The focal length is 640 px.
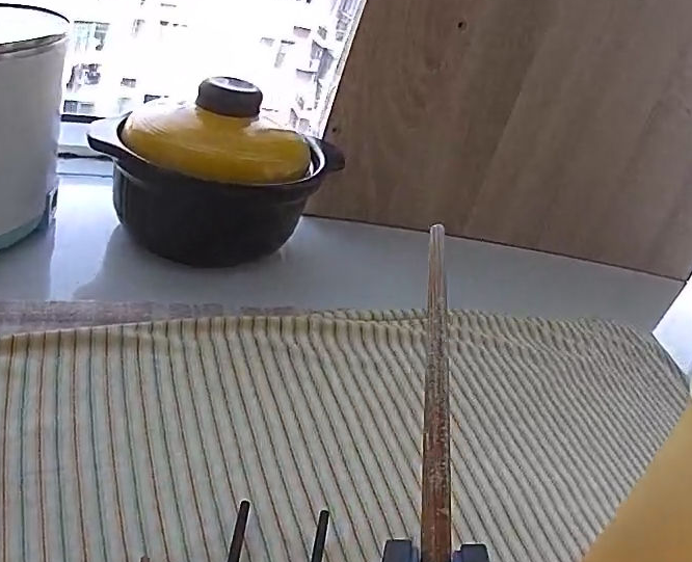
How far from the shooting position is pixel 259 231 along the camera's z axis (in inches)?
18.16

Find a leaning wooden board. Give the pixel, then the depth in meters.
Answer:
(554, 56), 0.569 meters

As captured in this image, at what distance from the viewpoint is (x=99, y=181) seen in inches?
21.25

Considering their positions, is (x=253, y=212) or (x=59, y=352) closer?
(x=59, y=352)

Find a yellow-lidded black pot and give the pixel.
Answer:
(216,170)

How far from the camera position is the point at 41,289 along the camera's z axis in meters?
0.392

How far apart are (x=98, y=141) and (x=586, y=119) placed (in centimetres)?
46.4

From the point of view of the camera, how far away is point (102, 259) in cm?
44.2

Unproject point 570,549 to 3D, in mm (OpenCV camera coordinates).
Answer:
(125, 148, 319)

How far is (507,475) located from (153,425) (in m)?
0.206

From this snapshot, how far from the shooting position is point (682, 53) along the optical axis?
1.968ft

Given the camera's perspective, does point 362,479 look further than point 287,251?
No

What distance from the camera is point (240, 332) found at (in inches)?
15.93

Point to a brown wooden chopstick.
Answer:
[434, 389]

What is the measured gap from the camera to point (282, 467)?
319 millimetres

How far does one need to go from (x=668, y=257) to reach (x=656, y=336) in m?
0.199

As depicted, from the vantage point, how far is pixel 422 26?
1.724ft

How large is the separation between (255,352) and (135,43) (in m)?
0.356

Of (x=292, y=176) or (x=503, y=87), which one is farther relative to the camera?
(x=503, y=87)

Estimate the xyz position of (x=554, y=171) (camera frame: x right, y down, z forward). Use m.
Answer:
(0.213, -0.119, 0.641)
